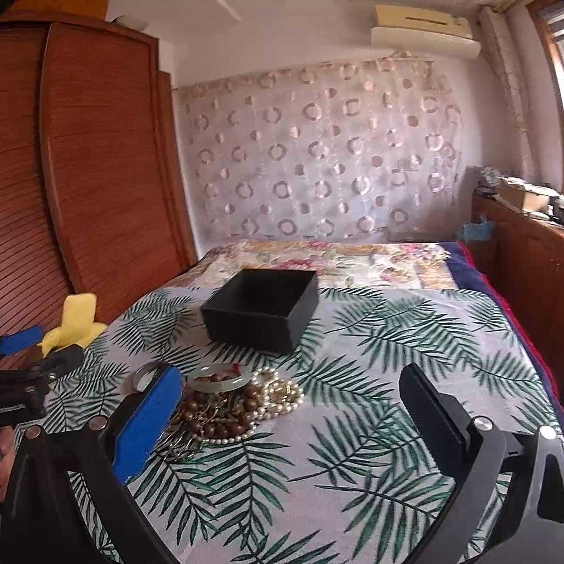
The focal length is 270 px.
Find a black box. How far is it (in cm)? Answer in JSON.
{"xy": [276, 296], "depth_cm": 43.0}
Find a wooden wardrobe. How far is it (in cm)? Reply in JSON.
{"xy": [97, 230], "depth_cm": 85.4}
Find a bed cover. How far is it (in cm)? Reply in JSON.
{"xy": [339, 480], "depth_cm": 17.6}
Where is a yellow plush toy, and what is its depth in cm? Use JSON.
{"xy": [78, 328], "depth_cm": 55.4}
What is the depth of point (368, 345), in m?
0.32
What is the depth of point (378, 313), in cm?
38.0
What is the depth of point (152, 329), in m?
0.41
